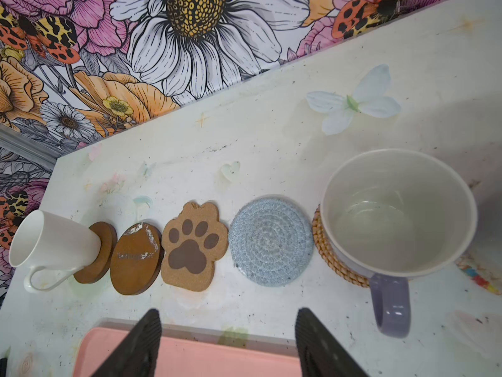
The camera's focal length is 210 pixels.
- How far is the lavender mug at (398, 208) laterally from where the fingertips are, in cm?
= right: 16.6
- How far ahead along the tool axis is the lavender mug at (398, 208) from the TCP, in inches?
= 4.7
